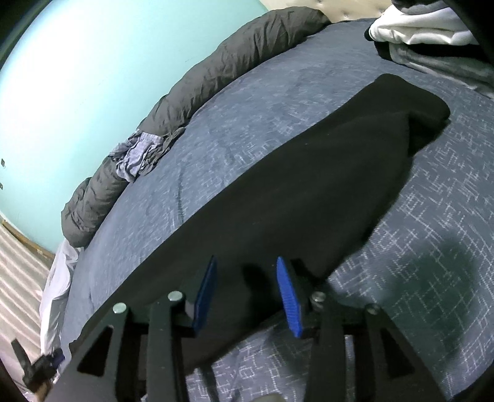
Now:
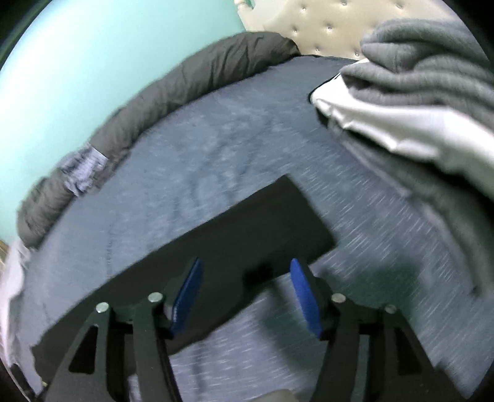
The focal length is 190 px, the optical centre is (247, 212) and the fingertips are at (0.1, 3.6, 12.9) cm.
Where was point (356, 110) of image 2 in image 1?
[414, 21]
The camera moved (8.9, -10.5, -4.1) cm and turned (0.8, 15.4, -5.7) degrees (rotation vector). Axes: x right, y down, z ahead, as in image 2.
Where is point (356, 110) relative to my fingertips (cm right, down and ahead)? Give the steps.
Same point in image 1: (414, 21)
Lens distortion: too large to triangulate
Depth ≈ 15.8 cm
Right of the camera ≈ 11.8 cm
Down from the camera ≈ -11.0 cm
From the fingertips = (right, down, depth) - fingertips = (11.8, -11.0, 15.8) - (0.1, 3.6, 12.9) = (11.7, -14.6, 2.9) cm
Would closing now pinch that exact spot? no
